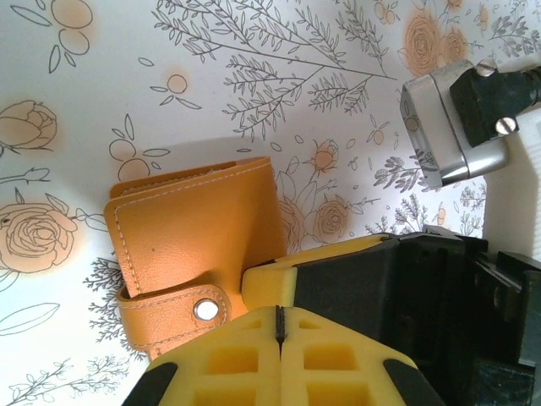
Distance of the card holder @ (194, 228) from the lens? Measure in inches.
about 5.3 inches
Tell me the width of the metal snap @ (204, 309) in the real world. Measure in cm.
about 1.0 centimeters
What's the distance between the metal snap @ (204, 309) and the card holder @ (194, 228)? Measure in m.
about 0.034 meters
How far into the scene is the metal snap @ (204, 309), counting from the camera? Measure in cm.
about 13.5 centimeters
